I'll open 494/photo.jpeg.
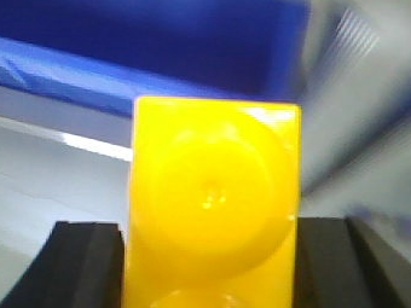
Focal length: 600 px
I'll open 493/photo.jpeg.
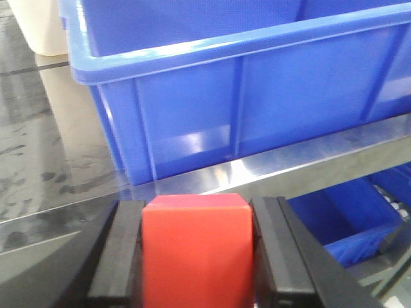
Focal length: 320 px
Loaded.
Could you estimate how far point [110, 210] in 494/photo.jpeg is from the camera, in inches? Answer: 43in.
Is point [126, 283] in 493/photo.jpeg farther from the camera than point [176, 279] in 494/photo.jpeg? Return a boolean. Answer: False
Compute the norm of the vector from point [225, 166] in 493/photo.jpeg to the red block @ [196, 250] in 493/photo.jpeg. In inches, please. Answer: 11in.
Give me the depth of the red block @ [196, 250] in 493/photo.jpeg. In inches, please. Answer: 4in.
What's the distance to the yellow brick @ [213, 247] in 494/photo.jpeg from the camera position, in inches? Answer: 4in.
